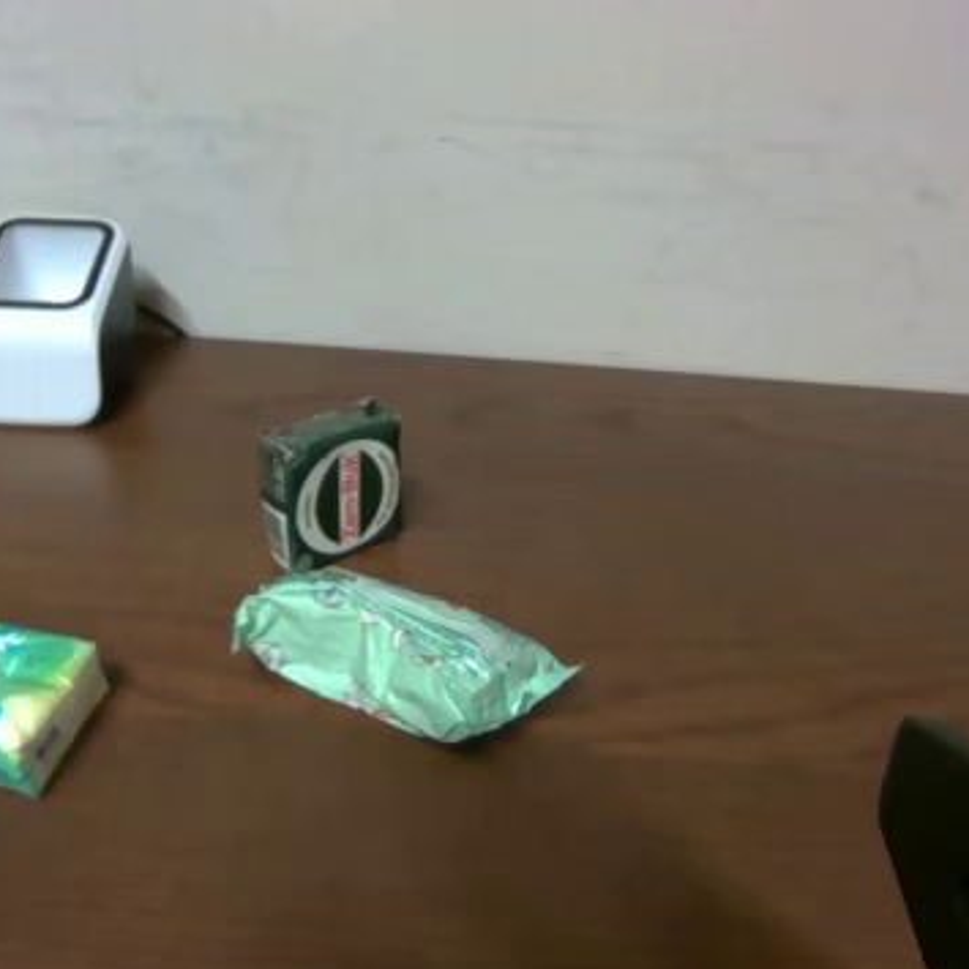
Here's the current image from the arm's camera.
**How far must I translate sideways so my jaws align with the green packet at pixel (378, 645)?**
Left by 0.6 inches

**remaining TCP advance to the green box at pixel (328, 454)?**
10.7 inches

**Along the approach axis, how far is the green packet at pixel (378, 645) ahead of the jaws?**
7.4 inches

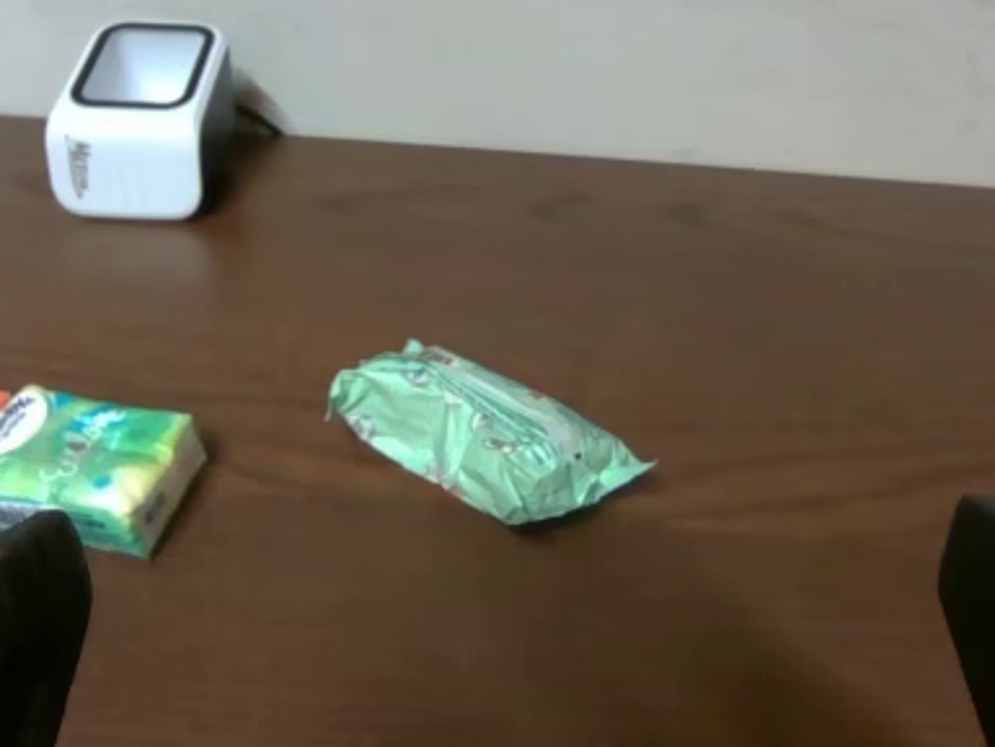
**How far must I translate sideways so my jaws align with the green packet at pixel (469, 427)?**
Left by 0.5 inches

**remaining TCP advance to the green packet at pixel (469, 427)?**
7.3 inches

